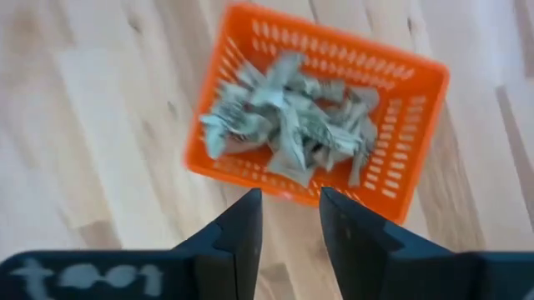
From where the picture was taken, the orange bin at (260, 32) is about 0.192m away.
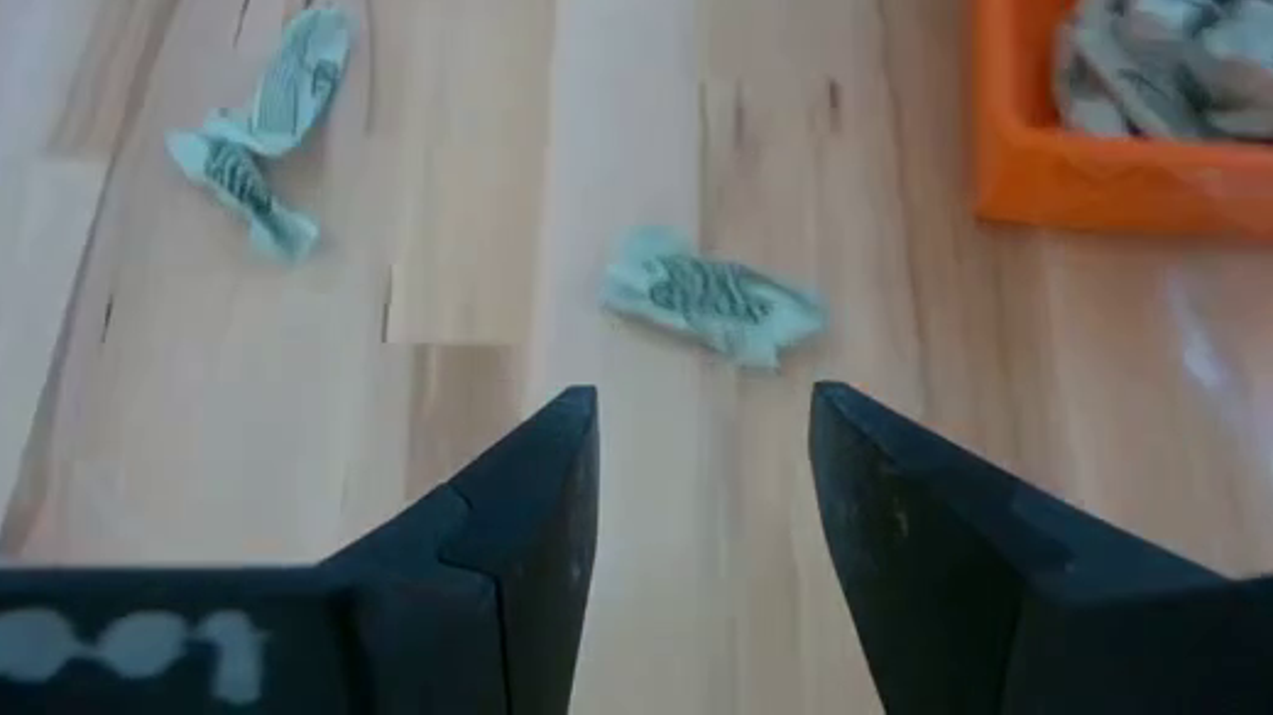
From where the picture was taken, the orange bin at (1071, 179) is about 0.167m away.
